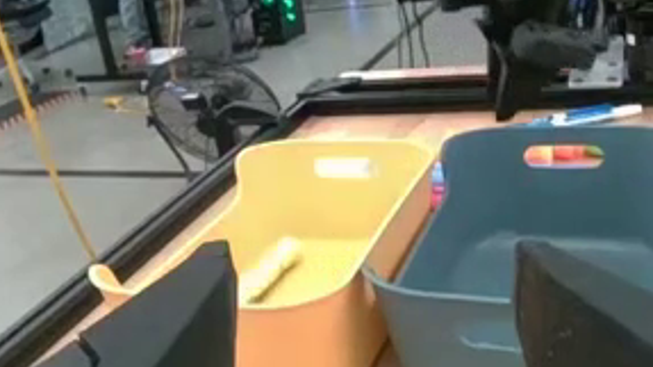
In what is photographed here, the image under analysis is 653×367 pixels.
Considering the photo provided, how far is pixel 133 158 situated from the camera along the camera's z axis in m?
2.961

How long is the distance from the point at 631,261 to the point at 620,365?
0.409 meters

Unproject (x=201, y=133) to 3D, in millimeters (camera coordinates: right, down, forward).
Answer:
(-398, -161, 2320)

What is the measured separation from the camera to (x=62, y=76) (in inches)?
161.63

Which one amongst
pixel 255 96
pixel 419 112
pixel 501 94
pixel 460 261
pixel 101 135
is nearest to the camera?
pixel 460 261

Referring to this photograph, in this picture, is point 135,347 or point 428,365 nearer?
point 135,347

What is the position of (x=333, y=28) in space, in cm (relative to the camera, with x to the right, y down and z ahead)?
(3.4, -87.8, 412.8)

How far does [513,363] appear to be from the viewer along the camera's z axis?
31.7 cm

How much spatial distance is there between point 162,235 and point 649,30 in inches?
18.82

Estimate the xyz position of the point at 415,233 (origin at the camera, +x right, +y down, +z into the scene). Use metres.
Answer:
(0.052, 0.029, 0.440)

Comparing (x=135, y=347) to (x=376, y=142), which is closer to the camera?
(x=135, y=347)

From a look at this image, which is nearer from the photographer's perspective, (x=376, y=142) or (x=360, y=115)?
(x=376, y=142)

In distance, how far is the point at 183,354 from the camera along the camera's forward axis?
77 mm

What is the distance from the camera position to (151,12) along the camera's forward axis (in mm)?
3737

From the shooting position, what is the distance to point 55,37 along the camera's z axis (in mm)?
4212

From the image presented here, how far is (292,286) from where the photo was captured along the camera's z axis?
48.8 centimetres

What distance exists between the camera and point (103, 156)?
3.049 meters

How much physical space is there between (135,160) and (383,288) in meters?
2.714

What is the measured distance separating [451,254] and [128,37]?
377.5 cm

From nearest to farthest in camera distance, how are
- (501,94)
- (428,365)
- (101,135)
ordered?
1. (428,365)
2. (501,94)
3. (101,135)

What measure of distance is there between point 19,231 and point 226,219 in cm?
223.8

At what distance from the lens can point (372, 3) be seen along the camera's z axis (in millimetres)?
4599

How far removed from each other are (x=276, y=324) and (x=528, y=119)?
44.9cm
